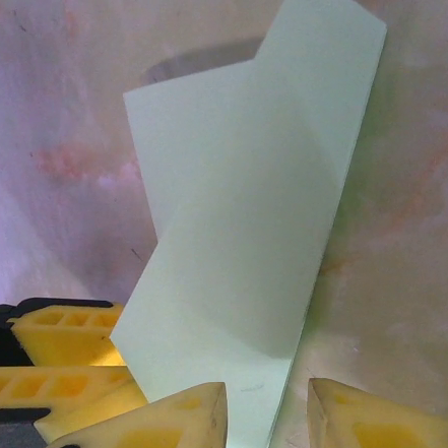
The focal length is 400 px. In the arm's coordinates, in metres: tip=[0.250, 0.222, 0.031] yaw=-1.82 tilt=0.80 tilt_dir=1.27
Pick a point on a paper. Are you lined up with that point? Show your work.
Paper: at (244, 144)
Spot straight below the gripper: (318, 360)
Error right in the picture ≈ -0.013 m
Error up in the picture ≈ 0.056 m
Picture right, in the arm's axes = (cos(yaw), sin(yaw)) = (cos(-1.82), sin(-1.82)) = (-0.247, -0.969)
Picture up, in the arm's axes = (-sin(yaw), cos(yaw)) = (0.969, -0.247)
Move = error right × picture right + error up × picture up = -0.013 × (-0.247, -0.969) + 0.056 × (0.969, -0.247) = (0.057, -0.001) m
Goal = tip + move = (0.250, 0.222) + (0.057, -0.001) = (0.307, 0.221) m
Length of the move = √(0.057² + (-0.001)²) = 0.057 m
Lined up (within 0.02 m)? 0.057 ≥ 0.02, so no
